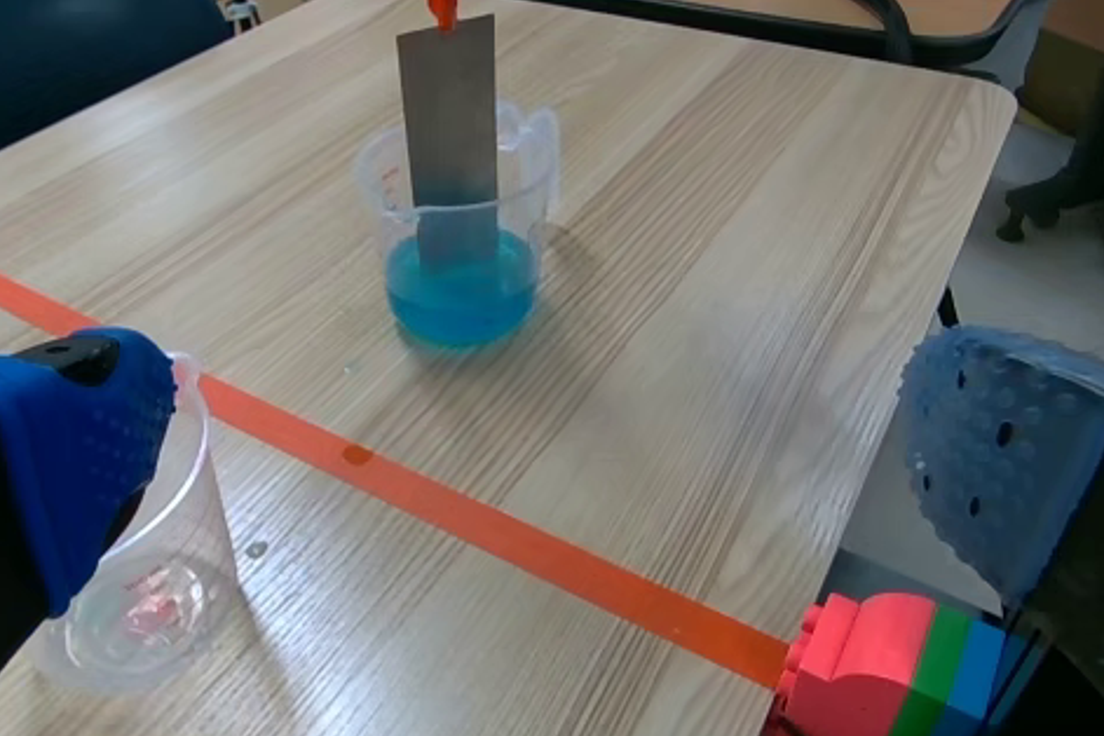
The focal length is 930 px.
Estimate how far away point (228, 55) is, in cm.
77.5
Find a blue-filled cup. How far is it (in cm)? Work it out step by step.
Pixel: (460, 263)
Edges: (377, 250), (546, 210)
Span in the image = √((546 - 377)² + (250 - 210)²) = 174 px
Real span ≈ 8.1 cm
Distance from the camera = focal length · real span / span in the image = 930 · 8.1 / 174 = 43.3 cm
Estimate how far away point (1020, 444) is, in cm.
9.3
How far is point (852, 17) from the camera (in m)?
0.741
